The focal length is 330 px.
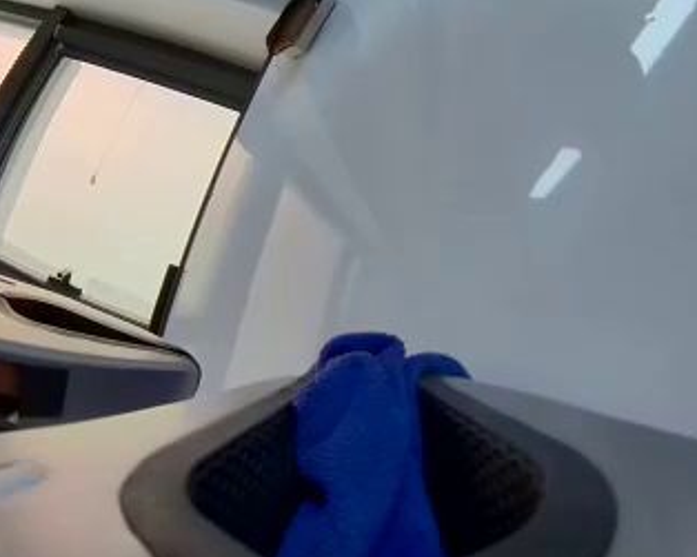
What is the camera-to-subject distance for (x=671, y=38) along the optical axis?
0.098 meters

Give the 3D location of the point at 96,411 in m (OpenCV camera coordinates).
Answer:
(-0.100, 0.057, 0.120)

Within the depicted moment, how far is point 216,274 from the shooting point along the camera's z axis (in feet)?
1.245

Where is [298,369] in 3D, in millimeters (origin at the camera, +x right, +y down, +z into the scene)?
(-35, 64, 239)

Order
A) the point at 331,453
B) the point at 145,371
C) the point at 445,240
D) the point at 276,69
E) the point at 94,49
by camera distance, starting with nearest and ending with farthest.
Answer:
the point at 331,453
the point at 145,371
the point at 445,240
the point at 276,69
the point at 94,49

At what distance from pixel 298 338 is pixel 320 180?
0.130 m

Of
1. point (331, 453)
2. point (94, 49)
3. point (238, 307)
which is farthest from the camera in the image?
point (94, 49)

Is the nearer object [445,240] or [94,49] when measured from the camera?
[445,240]

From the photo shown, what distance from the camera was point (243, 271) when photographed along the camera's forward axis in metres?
0.334

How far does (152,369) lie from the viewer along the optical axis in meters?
0.137

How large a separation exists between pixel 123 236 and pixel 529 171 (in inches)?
43.02

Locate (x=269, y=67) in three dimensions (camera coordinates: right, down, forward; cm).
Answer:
(-13.7, -34.2, 47.7)

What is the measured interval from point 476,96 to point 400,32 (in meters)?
0.137

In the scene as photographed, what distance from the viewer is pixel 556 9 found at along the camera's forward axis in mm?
148

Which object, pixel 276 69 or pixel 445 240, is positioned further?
pixel 276 69

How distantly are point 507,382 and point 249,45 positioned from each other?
105.5 centimetres

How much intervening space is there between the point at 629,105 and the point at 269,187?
31.6 cm

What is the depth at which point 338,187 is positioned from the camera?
0.258m

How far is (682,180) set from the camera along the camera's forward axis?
9.8 centimetres

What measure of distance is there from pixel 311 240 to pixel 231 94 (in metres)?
0.917

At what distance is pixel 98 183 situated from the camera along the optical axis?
0.899m

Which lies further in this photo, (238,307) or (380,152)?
(238,307)

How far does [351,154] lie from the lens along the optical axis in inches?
10.10
